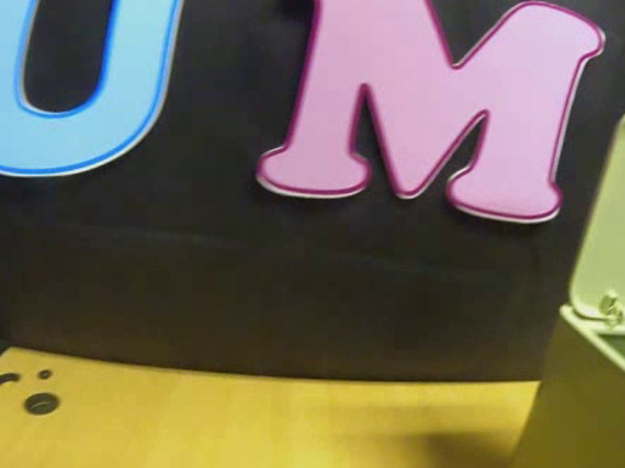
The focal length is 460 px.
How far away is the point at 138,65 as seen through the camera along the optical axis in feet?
1.398

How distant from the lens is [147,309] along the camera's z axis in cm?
55.9

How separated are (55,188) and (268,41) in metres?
0.300

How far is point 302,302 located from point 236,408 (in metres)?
0.191

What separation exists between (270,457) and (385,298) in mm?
266

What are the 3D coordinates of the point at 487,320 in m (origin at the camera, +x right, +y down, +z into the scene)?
(0.237, 0.131, 0.569)

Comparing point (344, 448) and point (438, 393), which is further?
point (438, 393)

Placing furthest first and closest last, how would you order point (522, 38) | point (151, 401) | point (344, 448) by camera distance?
point (151, 401), point (344, 448), point (522, 38)

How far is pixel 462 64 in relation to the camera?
44.6cm

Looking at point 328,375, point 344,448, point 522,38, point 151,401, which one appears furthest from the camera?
point 328,375

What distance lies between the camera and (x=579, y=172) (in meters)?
0.480

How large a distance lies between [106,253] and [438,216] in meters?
0.401

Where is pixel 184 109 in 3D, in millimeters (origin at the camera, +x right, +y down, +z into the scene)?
(-139, -153, 456)

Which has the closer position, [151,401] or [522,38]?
[522,38]

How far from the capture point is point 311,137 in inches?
18.59

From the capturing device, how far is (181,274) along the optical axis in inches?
21.08

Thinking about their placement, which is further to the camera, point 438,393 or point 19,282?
point 438,393

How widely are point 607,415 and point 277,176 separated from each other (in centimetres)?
39.9

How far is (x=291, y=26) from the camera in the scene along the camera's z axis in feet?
1.412

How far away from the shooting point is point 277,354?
0.596m

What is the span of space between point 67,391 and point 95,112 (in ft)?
1.389

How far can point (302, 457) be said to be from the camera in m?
0.471

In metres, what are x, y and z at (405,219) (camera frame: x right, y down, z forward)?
(0.106, -0.021, 0.513)
